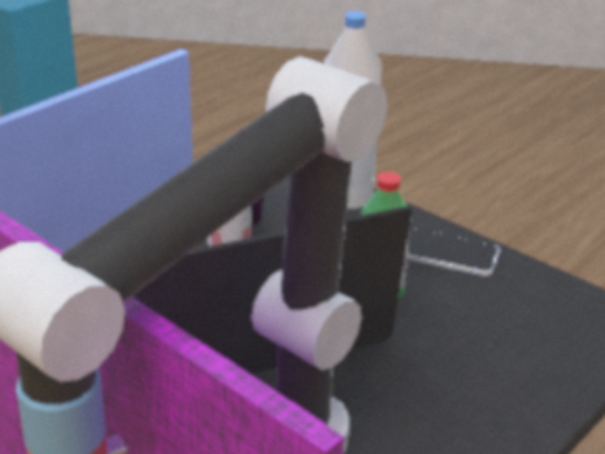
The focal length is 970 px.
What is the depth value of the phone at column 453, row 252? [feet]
4.8
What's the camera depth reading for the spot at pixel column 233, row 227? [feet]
4.7
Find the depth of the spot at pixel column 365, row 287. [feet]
4.0
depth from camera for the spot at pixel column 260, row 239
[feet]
3.6
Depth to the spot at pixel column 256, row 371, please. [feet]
4.0
